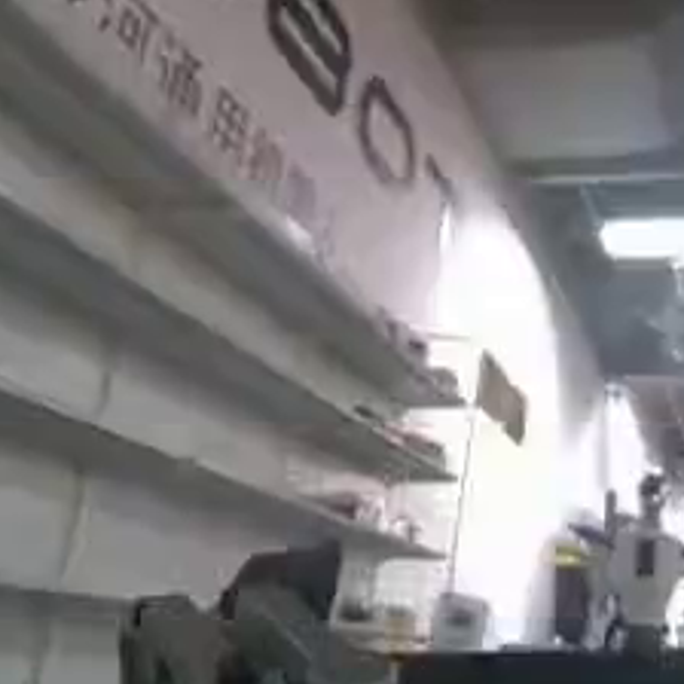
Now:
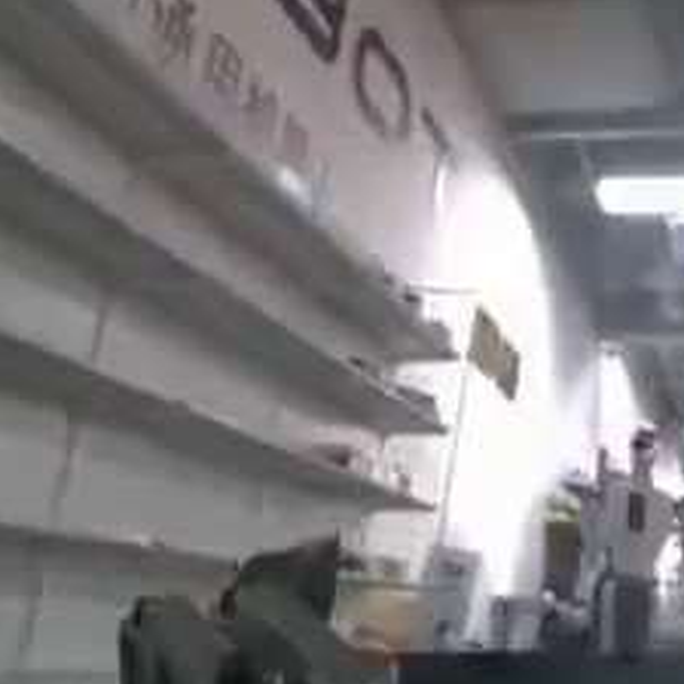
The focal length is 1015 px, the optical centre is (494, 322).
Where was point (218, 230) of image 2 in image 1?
[224, 283]
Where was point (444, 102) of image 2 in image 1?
[449, 150]
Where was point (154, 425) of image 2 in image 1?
[160, 480]
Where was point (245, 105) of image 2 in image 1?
[250, 157]
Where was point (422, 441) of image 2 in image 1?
[430, 488]
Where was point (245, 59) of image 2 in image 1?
[250, 112]
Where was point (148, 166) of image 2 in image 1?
[154, 221]
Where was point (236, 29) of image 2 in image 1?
[241, 82]
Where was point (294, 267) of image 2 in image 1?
[300, 318]
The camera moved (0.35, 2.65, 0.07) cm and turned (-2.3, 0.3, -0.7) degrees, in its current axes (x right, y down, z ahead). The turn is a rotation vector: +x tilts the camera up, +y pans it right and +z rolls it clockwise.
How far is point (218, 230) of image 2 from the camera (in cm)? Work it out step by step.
Same point in image 1: (224, 283)
Lens distortion: small
With the camera's turn undone = (224, 283) rotated by (2.3, -0.3, 0.7) degrees = (218, 239)
Disparity in y = 239 − 230 = 9 px, too small to triangulate
Depth by eye ≈ 294.5 cm
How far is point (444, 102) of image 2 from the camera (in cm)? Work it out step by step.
Same point in image 1: (449, 150)
Lens distortion: small
With the camera's turn undone = (449, 150) rotated by (2.3, -0.3, 0.7) degrees = (446, 107)
Disparity in y = 107 − 102 = 5 px, too small to triangulate
Depth by eye ≈ 495.9 cm
